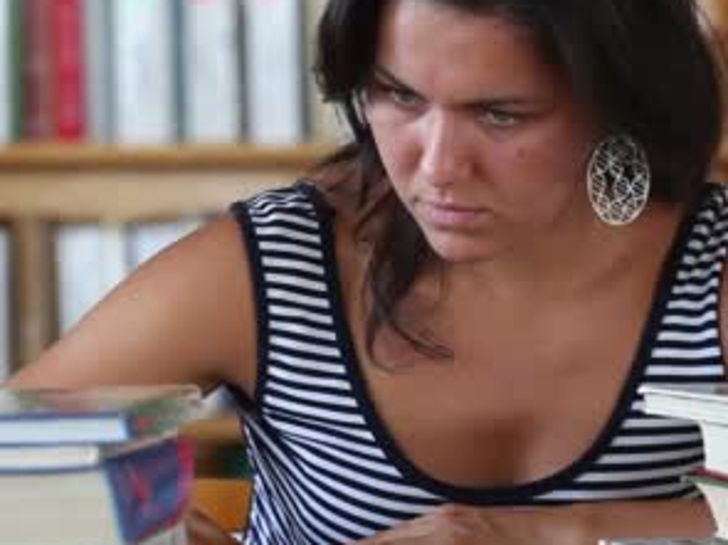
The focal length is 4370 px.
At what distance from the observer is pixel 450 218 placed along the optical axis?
3044mm

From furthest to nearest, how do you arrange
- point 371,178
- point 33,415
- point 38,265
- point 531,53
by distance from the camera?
point 38,265 → point 371,178 → point 531,53 → point 33,415

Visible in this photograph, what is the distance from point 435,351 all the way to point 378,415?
2.7 inches

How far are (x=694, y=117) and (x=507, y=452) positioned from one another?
1.02 ft

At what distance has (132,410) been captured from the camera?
202 centimetres

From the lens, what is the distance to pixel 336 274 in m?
3.54

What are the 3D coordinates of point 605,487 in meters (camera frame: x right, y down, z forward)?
(0.19, 0.17, 3.38)

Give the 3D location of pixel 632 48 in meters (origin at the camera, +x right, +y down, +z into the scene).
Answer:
(0.19, -0.16, 3.14)

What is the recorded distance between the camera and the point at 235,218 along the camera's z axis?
11.7ft

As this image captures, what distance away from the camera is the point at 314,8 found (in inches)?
247

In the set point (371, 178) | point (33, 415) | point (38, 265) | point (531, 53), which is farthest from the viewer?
point (38, 265)

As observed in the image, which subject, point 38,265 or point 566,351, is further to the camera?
point 38,265

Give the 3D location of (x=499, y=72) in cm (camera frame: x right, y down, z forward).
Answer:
(9, -14, 300)

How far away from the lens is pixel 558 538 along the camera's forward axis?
2.95 metres

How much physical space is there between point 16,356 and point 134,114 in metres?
0.39

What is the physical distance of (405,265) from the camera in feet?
11.5

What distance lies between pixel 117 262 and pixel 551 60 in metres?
3.32

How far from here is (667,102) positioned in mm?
3238

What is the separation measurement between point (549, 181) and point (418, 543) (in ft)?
1.15

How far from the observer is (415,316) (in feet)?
11.5

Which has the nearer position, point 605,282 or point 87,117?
point 605,282

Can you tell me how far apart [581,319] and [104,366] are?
40 centimetres
